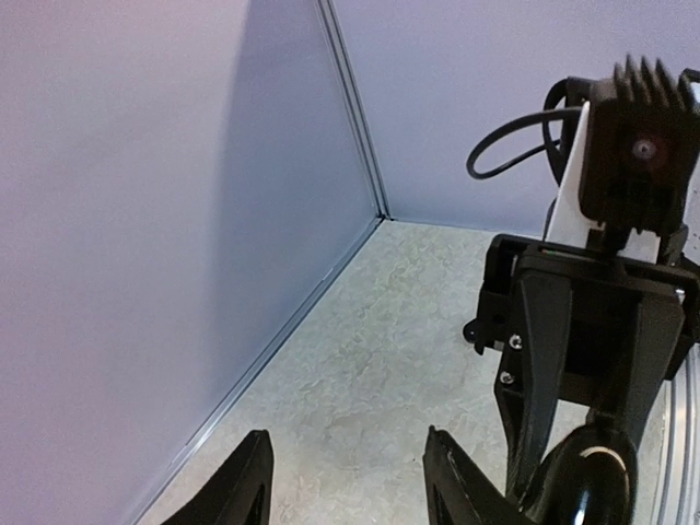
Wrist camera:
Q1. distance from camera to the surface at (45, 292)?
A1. ~385 millimeters

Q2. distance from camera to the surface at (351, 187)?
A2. ~939 millimeters

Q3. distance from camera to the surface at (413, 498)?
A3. ~432 millimeters

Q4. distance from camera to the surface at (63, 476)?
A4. ~396 millimeters

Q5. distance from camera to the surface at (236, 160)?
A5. ~632 millimeters

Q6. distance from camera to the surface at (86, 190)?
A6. ~420 millimeters

